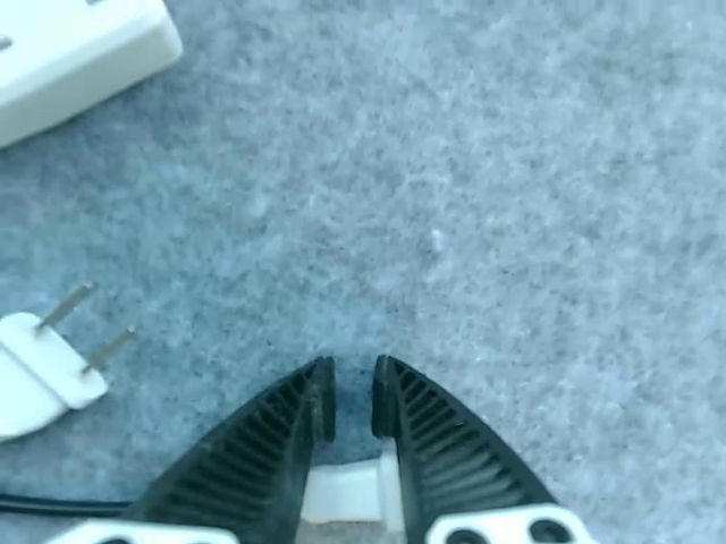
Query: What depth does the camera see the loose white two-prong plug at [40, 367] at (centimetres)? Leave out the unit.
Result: 12.0
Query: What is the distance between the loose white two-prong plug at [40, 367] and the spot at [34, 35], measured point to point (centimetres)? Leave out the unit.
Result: 7.7
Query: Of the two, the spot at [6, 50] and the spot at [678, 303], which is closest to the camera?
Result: spot at [6, 50]
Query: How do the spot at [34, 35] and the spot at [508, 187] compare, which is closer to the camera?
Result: spot at [34, 35]
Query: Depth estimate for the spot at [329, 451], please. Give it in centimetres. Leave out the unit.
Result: 13.5
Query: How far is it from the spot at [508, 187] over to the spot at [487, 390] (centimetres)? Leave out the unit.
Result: 5.8
